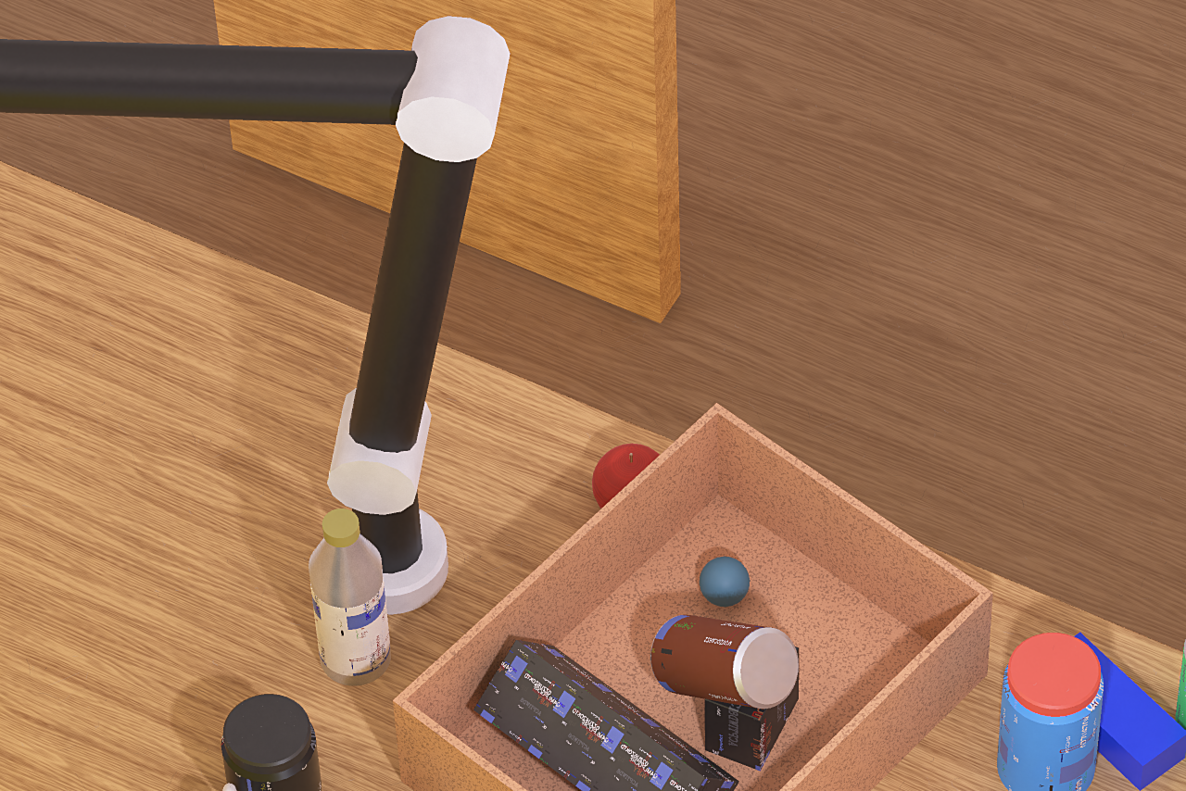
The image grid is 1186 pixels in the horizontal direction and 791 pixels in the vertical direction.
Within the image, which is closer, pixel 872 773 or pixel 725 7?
pixel 872 773

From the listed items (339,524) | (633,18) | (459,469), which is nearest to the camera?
(339,524)

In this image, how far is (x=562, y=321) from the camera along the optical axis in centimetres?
548.5

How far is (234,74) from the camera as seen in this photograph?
3.671 m

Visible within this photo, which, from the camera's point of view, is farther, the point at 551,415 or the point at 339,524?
the point at 551,415

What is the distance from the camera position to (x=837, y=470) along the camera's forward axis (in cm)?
534.9

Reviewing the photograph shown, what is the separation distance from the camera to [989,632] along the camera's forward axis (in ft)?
13.277

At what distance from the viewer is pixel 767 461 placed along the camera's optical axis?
13.505 feet

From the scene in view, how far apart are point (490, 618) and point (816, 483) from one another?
302 mm

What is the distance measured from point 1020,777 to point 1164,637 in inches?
48.85

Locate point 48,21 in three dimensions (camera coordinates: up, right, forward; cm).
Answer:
(44.2, -64.4, 577.9)

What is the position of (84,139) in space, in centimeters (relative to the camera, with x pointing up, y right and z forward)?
(29.7, -59.0, 566.6)

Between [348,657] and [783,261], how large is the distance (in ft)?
5.113

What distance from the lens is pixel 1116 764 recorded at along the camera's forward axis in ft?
13.240

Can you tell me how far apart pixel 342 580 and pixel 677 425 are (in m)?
1.432

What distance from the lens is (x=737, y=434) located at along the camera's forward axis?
4124 mm

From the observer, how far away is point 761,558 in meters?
4.174
